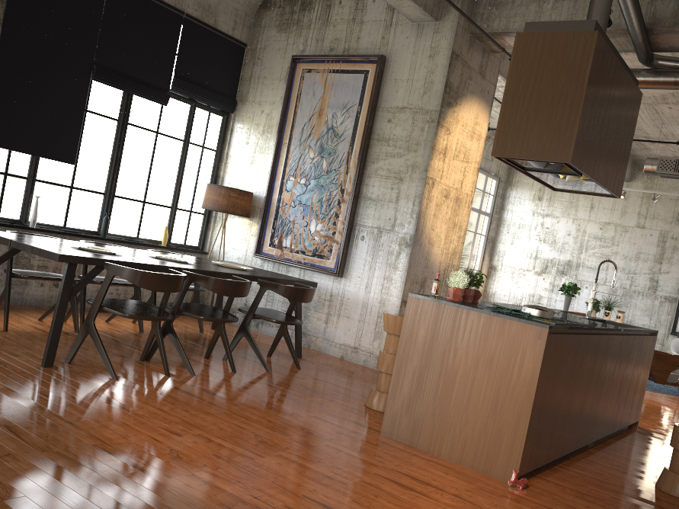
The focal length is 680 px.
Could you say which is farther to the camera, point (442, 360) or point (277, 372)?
point (277, 372)

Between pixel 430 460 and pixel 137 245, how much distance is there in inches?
240

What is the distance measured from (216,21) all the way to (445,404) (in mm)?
7340

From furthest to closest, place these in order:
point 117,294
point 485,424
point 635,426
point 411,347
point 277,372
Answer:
point 117,294
point 635,426
point 277,372
point 411,347
point 485,424

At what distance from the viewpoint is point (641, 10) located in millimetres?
7266

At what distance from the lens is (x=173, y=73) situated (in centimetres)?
1001

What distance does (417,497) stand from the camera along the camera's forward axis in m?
4.47

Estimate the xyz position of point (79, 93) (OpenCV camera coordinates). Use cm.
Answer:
(-336, -208, 879)

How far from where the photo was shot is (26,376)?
18.0 feet

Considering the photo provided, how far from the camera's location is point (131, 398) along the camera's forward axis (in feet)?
17.9

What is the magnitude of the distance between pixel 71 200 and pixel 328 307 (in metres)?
3.76

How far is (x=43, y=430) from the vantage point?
14.2ft

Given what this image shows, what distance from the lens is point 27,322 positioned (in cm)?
760

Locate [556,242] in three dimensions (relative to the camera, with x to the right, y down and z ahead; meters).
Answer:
(6.11, -0.33, 18.99)

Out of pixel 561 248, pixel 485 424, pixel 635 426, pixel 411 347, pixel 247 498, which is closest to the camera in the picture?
pixel 247 498

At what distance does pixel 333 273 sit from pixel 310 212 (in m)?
1.02

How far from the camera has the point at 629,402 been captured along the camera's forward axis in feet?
26.1

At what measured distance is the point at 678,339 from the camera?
15.9m

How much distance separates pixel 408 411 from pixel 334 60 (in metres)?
5.89

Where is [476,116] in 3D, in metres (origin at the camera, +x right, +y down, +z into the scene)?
(1.96, -1.97, 9.70)

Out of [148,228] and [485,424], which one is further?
[148,228]

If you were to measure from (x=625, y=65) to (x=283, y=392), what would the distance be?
173 inches

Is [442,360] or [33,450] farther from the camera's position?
[442,360]
